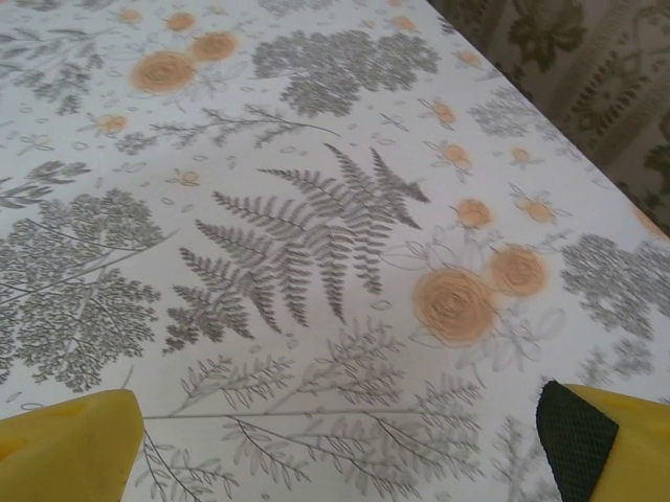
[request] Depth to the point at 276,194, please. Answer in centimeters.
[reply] 22.9 cm
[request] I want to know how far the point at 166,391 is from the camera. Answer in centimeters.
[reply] 17.6 cm
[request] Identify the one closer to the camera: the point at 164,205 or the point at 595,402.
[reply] The point at 595,402
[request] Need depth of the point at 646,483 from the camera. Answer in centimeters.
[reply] 6.4 cm
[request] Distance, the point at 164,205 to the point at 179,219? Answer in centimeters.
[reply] 1.3 cm
